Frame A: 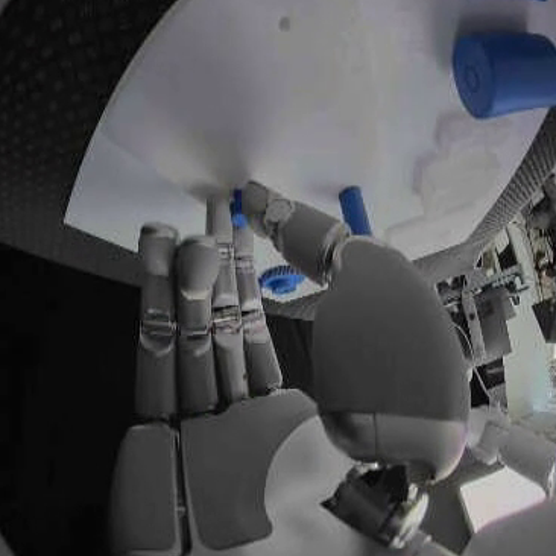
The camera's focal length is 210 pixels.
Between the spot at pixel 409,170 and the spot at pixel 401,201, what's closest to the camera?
the spot at pixel 409,170
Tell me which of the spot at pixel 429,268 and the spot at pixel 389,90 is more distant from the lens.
the spot at pixel 429,268
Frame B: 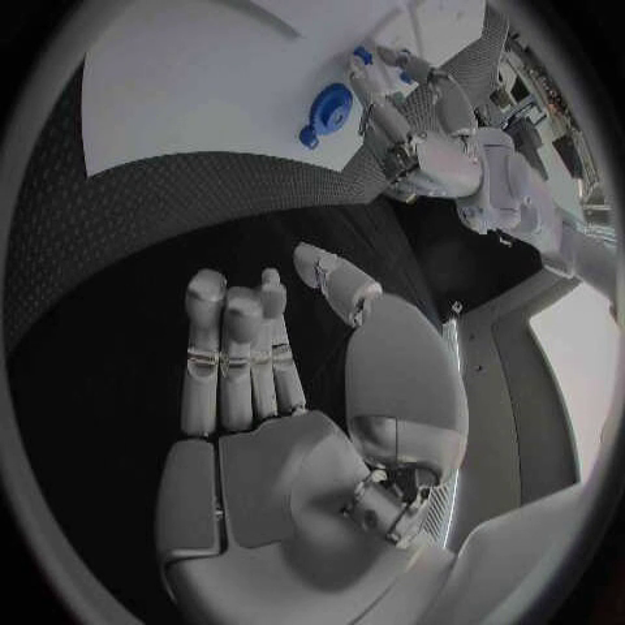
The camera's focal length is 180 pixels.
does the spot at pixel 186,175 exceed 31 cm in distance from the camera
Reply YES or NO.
NO
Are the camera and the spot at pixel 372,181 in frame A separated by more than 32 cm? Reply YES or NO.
NO
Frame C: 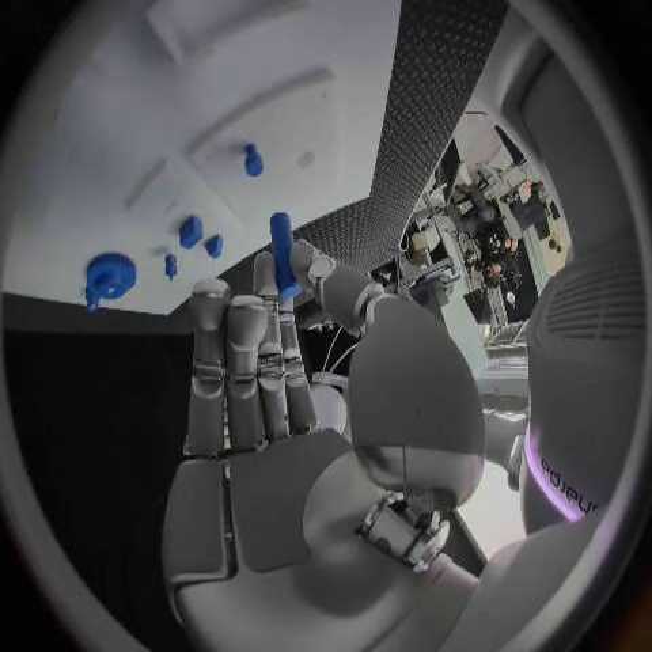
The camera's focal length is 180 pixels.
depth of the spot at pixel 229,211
about 15.8 cm
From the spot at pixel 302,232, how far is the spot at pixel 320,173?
about 10.8 cm
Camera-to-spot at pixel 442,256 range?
about 135.2 cm
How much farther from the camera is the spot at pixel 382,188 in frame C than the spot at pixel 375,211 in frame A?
5.9 cm
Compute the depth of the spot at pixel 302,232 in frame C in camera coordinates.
about 27.1 cm
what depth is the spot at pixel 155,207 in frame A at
about 13.1 cm
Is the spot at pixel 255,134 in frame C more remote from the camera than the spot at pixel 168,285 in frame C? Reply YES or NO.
NO
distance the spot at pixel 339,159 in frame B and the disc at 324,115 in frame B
about 14.0 cm
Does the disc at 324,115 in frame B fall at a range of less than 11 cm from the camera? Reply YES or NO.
NO
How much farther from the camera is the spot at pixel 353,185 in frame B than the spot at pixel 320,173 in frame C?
27.8 cm
